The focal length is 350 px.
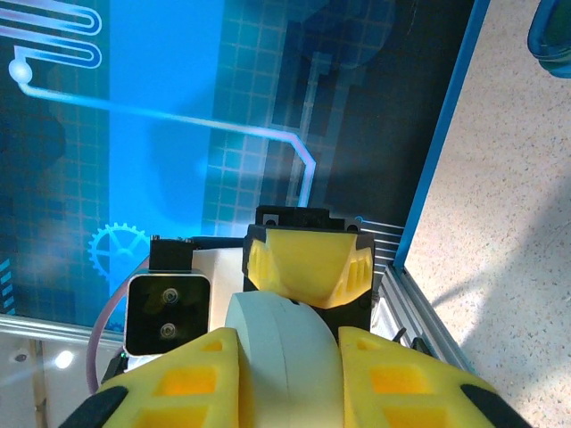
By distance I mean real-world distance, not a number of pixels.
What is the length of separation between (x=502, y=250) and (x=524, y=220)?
4.3 cm

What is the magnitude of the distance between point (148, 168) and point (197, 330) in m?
0.576

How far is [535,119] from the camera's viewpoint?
379 millimetres

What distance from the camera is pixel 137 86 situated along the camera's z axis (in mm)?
634

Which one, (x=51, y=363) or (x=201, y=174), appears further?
(x=51, y=363)

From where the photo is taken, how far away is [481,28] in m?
0.527

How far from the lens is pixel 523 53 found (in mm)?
419

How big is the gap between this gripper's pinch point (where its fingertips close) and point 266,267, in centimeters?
3.9

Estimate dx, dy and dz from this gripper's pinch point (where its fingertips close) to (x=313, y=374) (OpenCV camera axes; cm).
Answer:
(0.5, 0.1, -1.5)

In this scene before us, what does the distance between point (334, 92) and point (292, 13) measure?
0.149 meters

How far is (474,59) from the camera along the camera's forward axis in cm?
53.2

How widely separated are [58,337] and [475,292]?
0.880 meters

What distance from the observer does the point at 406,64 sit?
0.618 meters

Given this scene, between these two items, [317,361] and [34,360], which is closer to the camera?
[317,361]

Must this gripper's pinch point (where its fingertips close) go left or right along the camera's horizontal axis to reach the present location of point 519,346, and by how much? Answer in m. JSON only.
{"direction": "right", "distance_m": 0.232}

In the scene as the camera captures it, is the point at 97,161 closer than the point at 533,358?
No

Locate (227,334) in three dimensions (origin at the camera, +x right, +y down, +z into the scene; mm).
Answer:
(-14, 29, 85)

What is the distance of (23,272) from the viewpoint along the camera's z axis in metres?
0.781

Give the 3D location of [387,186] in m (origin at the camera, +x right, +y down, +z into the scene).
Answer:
(0.201, -0.061, 0.695)

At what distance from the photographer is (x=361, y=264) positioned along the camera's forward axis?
0.134 metres

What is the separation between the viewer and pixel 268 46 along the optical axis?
2.002 ft

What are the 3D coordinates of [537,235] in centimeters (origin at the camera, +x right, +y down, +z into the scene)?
(25.3, 1.8, 34.9)

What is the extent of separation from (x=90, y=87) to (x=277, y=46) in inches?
13.84

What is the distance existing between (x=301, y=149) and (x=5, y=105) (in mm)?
560

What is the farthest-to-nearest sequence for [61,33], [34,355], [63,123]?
1. [34,355]
2. [63,123]
3. [61,33]

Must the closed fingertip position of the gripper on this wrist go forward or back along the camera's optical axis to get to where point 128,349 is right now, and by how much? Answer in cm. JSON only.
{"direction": "forward", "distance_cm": 7.8}

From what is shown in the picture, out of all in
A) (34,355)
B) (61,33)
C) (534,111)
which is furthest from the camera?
(34,355)
